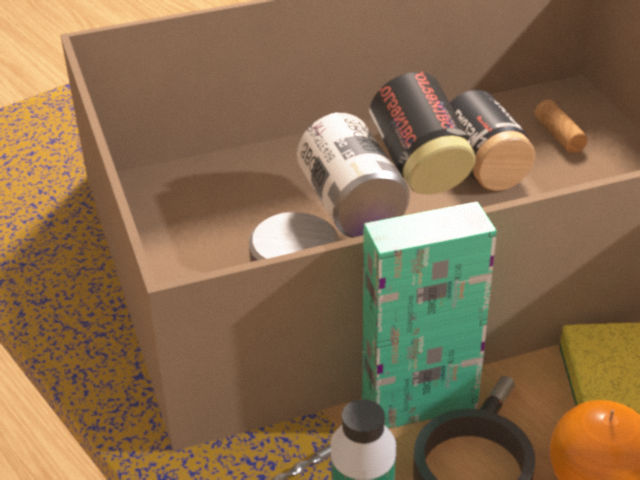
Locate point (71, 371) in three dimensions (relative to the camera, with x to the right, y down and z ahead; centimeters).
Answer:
(-21.5, 11.4, 94.3)

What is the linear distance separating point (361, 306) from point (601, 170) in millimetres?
426

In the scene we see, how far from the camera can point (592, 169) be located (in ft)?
3.79

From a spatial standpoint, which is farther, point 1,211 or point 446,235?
point 1,211

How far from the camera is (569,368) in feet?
3.00

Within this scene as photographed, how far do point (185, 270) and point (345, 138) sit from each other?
199 mm

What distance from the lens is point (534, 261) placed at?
88.0 cm

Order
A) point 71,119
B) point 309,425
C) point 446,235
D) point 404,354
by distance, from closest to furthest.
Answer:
point 446,235 < point 404,354 < point 309,425 < point 71,119

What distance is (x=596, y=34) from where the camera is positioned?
1.25 meters

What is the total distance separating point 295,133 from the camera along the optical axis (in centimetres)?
121.6

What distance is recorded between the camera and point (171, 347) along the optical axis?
0.80 metres

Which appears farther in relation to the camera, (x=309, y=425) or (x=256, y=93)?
(x=256, y=93)

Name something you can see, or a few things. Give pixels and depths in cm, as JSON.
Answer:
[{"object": "bottle", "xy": [363, 444], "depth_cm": 76.2}, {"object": "battery", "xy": [498, 394], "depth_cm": 89.3}]

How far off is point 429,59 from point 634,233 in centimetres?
39.6

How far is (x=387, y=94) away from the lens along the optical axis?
100.1 cm

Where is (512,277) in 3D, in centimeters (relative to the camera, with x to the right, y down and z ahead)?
(15.6, 3.0, 88.3)

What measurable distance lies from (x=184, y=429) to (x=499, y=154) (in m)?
0.43

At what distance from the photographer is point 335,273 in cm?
81.4
